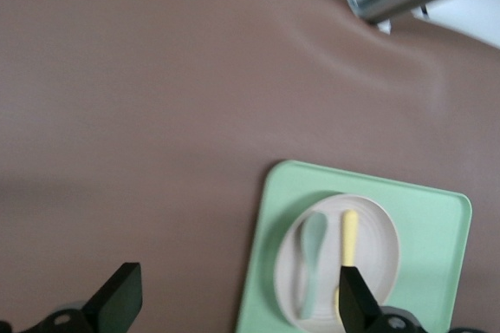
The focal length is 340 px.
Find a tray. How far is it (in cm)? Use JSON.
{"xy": [431, 218], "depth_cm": 52.4}
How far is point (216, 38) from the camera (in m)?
0.395
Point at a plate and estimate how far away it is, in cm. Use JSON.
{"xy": [377, 244], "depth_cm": 47.5}
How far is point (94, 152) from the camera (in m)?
0.356
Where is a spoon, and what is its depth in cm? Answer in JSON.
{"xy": [314, 227], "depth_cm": 43.6}
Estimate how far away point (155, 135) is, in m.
0.378
